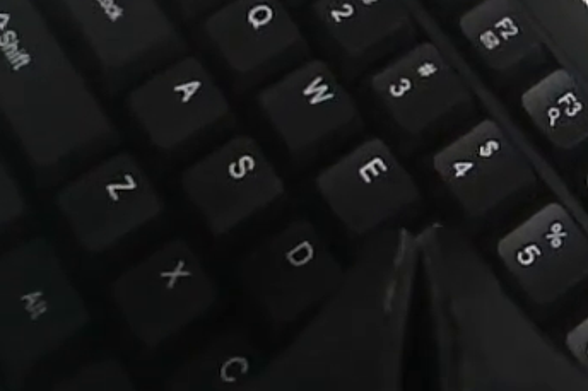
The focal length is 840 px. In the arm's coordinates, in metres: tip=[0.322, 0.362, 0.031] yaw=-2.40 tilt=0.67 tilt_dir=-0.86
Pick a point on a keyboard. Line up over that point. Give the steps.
Keyboard: pixel (139, 140)
Going straight down, the gripper lands at: (407, 340)
Error right in the image ≈ -0.049 m
Error up in the image ≈ 0.034 m
Image right, in the arm's axes = (cos(yaw), sin(yaw)) = (cos(-2.40), sin(-2.40)) = (-0.737, -0.675)
Image up, in the arm's axes = (-sin(yaw), cos(yaw)) = (0.675, -0.737)
Move = error right × image right + error up × image up = -0.049 × (-0.737, -0.675) + 0.034 × (0.675, -0.737) = (0.059, 0.008) m
New position = tip + move = (0.322, 0.362) + (0.059, 0.008) = (0.381, 0.370) m
Distance to move = √(0.059² + 0.008²) = 0.060 m
Lined up before the move (within 0.02 m)? 0.060 ≥ 0.02, so no
